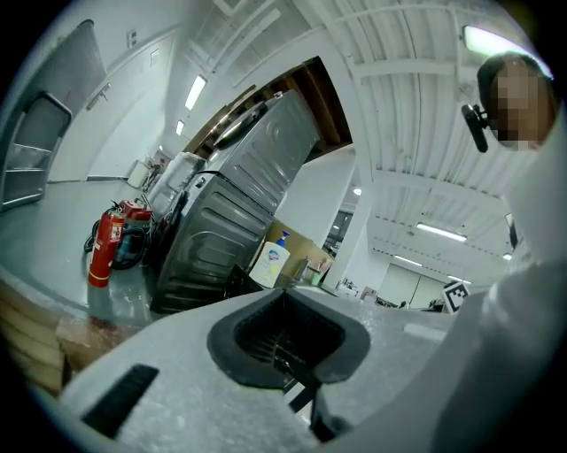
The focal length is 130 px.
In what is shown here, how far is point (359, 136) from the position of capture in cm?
145.4

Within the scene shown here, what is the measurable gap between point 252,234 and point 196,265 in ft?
1.254

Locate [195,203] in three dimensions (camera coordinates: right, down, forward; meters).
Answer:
(-0.417, -0.084, 0.564)

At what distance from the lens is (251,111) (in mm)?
692

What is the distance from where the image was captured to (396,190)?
218.9 cm

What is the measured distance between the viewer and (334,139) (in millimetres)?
1747

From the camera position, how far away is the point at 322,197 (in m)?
1.775

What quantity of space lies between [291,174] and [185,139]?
467.5 centimetres

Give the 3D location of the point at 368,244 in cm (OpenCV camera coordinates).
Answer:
(391.2, 105.9, 545.7)

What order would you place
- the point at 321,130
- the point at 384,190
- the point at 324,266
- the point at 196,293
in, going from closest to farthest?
the point at 196,293, the point at 324,266, the point at 321,130, the point at 384,190

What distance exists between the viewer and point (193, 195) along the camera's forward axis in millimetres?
588

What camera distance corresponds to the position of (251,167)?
714 millimetres

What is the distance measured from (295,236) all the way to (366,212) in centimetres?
184.5

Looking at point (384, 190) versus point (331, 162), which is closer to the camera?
point (331, 162)

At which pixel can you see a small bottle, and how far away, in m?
(275, 261), 0.436 m

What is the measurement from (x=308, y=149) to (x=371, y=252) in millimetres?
6251

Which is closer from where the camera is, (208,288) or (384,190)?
(208,288)

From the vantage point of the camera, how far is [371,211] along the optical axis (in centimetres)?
336.9
